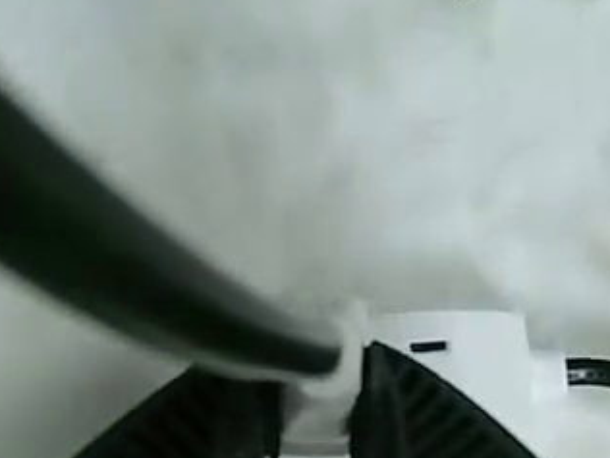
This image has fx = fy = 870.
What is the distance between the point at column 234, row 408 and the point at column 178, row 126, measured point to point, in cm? 9.2 centimeters
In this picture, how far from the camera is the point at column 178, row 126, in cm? 19.5 centimeters
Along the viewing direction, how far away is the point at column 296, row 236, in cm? 18.5 centimeters
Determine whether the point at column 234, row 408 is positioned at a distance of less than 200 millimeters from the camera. yes
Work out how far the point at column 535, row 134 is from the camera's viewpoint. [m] 0.187 meters
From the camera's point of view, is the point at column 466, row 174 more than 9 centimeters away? yes
